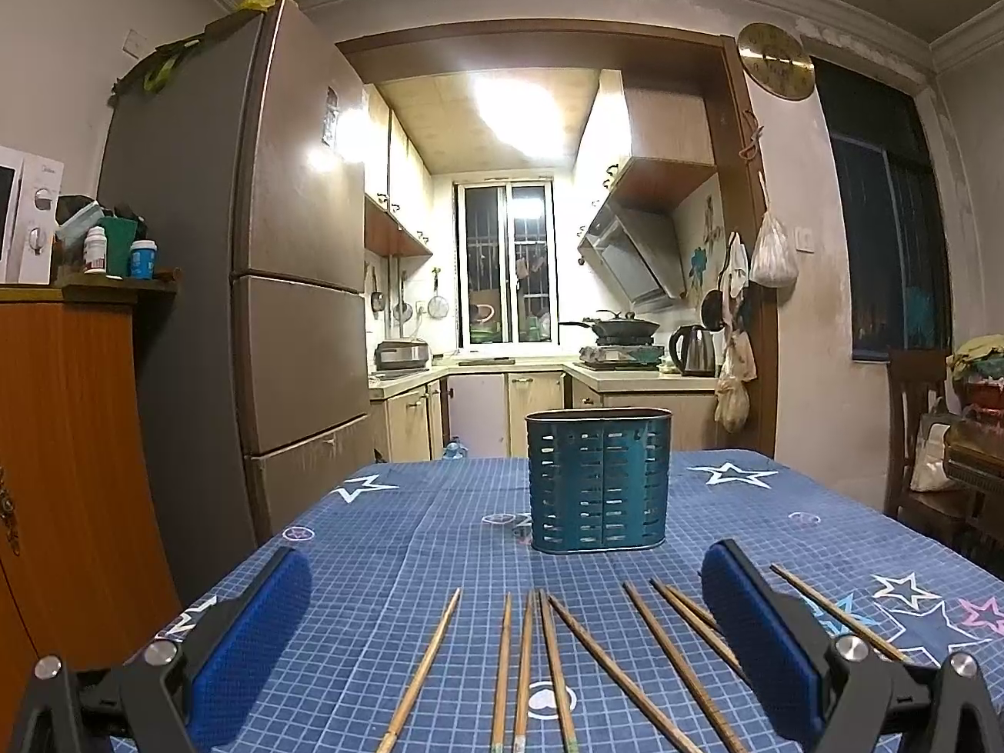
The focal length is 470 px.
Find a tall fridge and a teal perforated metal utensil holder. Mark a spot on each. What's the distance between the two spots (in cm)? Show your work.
Tall fridge: at (289, 279), depth ≈ 89.4 cm
Teal perforated metal utensil holder: at (599, 480), depth ≈ 46.2 cm
Offset across the image ≈ 65.7 cm
Depth offset = 89.4 − 46.2 = 43.2 cm
Straight-line distance = √(offset across the image² + depth offset²) = √(65.7² + 43.2²) = 78.6 cm
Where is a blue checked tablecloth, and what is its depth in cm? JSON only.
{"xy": [381, 548], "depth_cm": 49.8}
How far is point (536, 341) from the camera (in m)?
3.711
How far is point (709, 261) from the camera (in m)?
1.866
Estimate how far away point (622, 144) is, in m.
1.668
